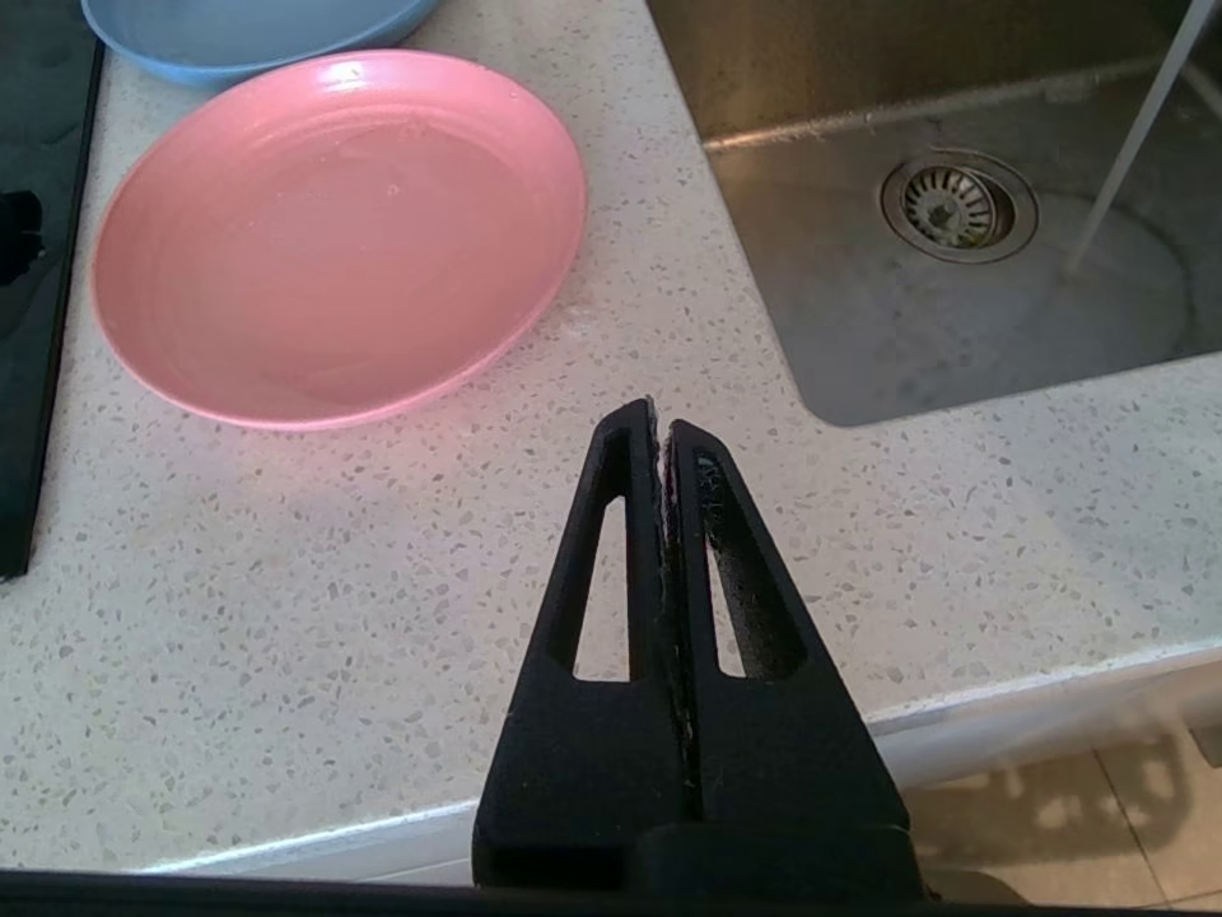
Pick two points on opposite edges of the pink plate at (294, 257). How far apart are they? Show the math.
True span ~ 19.9 cm
Edges: (106, 333), (573, 146)
Span in pixels = sqrt((573 - 106)**2 + (333 - 146)**2) = 503 px
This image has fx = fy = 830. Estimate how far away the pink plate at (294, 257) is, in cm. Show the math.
Depth = focal length * true span / span in pixels = 830 * 19.9 / 503 = 32.8 cm
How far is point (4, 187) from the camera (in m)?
0.40
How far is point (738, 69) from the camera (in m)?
0.64
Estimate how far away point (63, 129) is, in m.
0.41
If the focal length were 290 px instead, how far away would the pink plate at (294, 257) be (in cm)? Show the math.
Depth = focal length * true span / span in pixels = 290 * 19.9 / 503 = 11.5 cm
